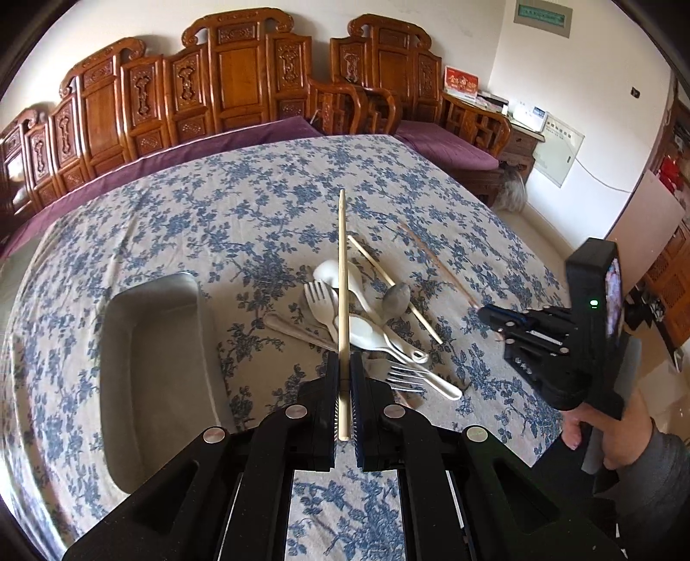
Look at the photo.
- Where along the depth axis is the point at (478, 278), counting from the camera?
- about 351 millimeters
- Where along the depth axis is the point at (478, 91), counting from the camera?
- about 1233 millimeters
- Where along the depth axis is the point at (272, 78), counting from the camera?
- about 894 millimeters
